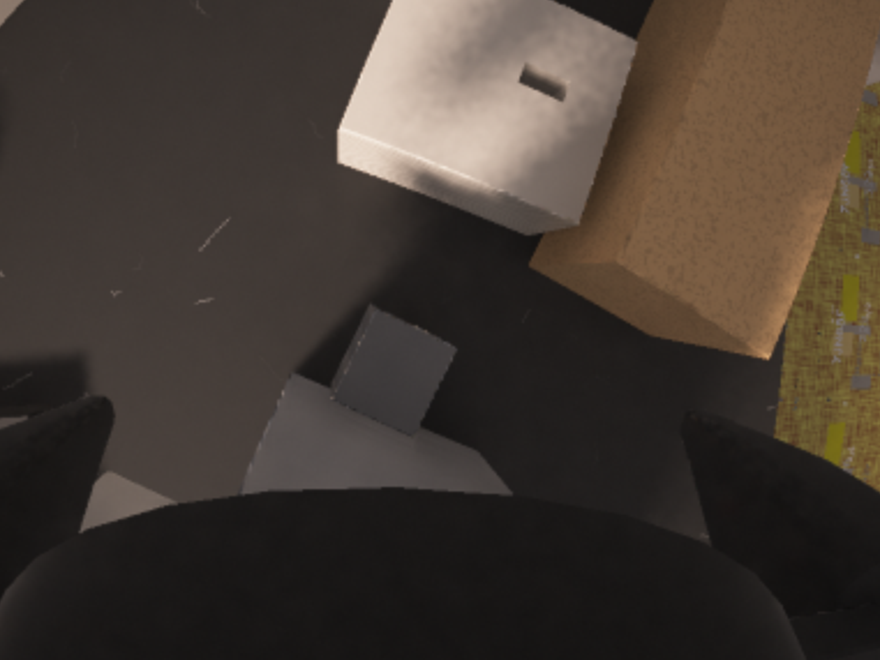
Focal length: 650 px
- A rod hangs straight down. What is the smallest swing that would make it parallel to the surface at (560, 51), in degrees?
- About 90 degrees
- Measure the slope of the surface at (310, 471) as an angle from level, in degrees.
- About 90 degrees
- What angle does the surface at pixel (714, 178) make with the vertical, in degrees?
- About 90 degrees
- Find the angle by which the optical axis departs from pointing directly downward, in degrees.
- About 10 degrees
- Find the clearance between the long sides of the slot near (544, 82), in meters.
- About 0.006 metres
